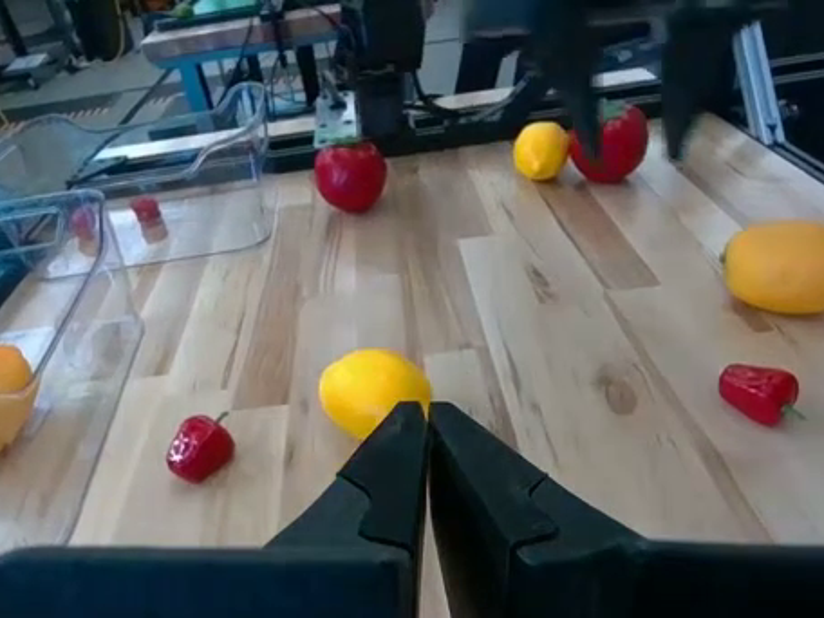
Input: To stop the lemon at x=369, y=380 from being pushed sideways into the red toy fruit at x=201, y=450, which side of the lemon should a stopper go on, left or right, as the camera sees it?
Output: Left.
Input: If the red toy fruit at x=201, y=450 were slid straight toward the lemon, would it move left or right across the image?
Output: Right.
